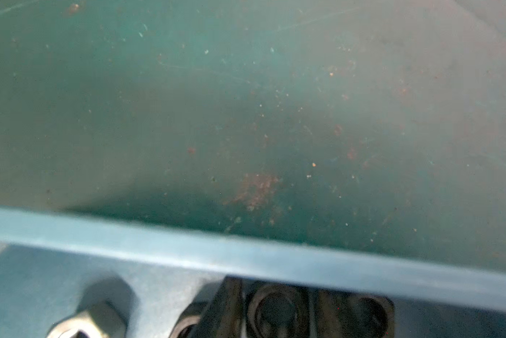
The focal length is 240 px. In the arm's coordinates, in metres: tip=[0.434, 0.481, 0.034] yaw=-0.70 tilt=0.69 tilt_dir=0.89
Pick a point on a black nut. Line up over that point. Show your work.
Black nut: pixel (276, 304)
Where the gripper would land: (272, 290)
Error right in the picture ≈ 0.002 m
Error up in the picture ≈ -0.006 m
Picture right, in the arm's axes = (cos(yaw), sin(yaw)) = (cos(-0.70), sin(-0.70)) = (0.765, -0.644)
Picture up, in the arm's axes = (-sin(yaw), cos(yaw)) = (0.644, 0.765)
Move = error right × picture right + error up × picture up = 0.002 × (0.765, -0.644) + (-0.006) × (0.644, 0.765) = (-0.002, -0.006) m
New position = tip + move = (0.434, 0.481) + (-0.002, -0.006) = (0.432, 0.475) m
Distance to move = √((-0.002)² + (-0.006)²) = 0.006 m
Lined up before moving (within 0.02 m)? 0.006 < 0.02, so yes
